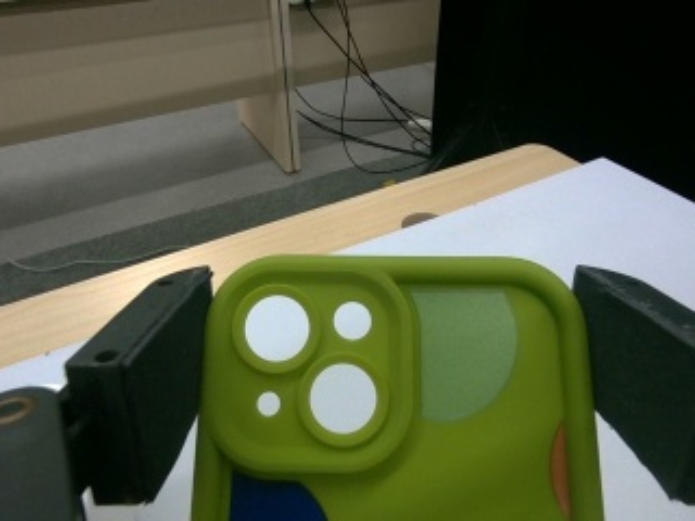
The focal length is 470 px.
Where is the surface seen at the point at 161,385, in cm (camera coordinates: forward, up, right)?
(7.1, -1.9, -2.8)

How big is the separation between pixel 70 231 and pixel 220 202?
0.498 meters

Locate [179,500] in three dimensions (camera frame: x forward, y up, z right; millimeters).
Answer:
(267, -136, -96)

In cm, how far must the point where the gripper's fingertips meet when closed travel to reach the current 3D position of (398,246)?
33.0

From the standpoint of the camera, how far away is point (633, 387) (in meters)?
0.074

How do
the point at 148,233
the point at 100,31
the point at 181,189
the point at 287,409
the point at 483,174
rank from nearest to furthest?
1. the point at 287,409
2. the point at 483,174
3. the point at 100,31
4. the point at 148,233
5. the point at 181,189

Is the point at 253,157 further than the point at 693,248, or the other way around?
the point at 253,157

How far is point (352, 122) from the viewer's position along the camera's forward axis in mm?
2131

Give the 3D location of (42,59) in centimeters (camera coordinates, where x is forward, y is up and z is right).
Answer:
(128.9, 55.1, -83.6)

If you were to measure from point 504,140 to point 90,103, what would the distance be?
1258mm

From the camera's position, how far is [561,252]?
0.431 m

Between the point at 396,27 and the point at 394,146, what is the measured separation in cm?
46.4

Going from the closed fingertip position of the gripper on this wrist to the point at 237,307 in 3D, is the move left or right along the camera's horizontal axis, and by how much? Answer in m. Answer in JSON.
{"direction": "left", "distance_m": 0.029}

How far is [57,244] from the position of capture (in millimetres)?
1524

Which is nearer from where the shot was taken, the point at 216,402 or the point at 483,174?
the point at 216,402

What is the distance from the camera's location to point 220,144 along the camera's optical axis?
2.014m

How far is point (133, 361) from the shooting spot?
0.208ft

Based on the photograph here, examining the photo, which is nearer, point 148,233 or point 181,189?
point 148,233

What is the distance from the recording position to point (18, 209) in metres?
1.681

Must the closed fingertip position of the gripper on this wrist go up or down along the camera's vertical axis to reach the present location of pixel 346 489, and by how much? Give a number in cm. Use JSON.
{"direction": "down", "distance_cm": 3.1}

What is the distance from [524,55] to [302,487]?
1.427 m

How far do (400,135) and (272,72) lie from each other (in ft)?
2.154

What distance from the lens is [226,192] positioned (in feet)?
5.664

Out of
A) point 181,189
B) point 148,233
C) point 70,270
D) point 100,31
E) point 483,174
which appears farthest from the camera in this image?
point 181,189

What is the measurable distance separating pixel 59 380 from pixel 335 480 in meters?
0.320

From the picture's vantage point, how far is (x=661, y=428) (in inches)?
2.66

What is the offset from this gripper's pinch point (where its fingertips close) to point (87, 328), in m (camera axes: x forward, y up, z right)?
(0.281, -0.050, -0.227)
